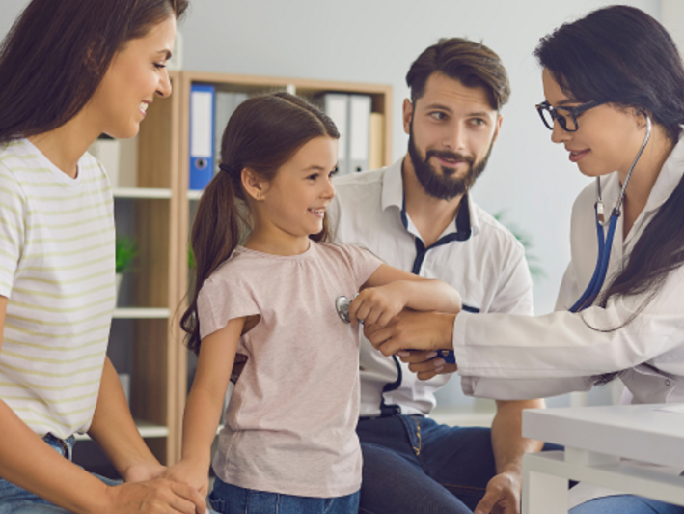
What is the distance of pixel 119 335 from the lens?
3.13 meters

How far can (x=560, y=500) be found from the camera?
1.06 metres

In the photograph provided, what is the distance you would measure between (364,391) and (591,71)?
0.77m

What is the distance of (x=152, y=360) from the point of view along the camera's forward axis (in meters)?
2.98

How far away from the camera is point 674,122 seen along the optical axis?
5.13ft

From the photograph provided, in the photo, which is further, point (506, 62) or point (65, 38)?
point (506, 62)

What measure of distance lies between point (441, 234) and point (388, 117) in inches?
44.5

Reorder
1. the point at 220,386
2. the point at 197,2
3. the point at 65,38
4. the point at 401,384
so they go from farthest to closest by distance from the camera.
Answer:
1. the point at 197,2
2. the point at 401,384
3. the point at 220,386
4. the point at 65,38

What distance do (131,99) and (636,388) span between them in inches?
39.0

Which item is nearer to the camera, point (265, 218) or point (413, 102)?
point (265, 218)

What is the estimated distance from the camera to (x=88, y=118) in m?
1.16

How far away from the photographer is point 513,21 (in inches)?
145

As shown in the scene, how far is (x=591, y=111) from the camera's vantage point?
1.53 meters

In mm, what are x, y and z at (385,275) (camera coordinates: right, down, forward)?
(77, 33, 1552)

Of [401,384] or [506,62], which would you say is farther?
[506,62]

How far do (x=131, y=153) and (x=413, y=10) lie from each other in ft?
4.34

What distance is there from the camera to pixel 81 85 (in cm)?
110

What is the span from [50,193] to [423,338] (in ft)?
2.19

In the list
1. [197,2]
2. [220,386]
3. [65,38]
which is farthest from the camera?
[197,2]

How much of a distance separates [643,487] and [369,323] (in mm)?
577

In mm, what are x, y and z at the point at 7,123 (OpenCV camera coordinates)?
(-410, -163, 1077)

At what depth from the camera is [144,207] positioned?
3.06 m

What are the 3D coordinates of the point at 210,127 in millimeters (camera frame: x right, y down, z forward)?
(-428, -424, 2870)
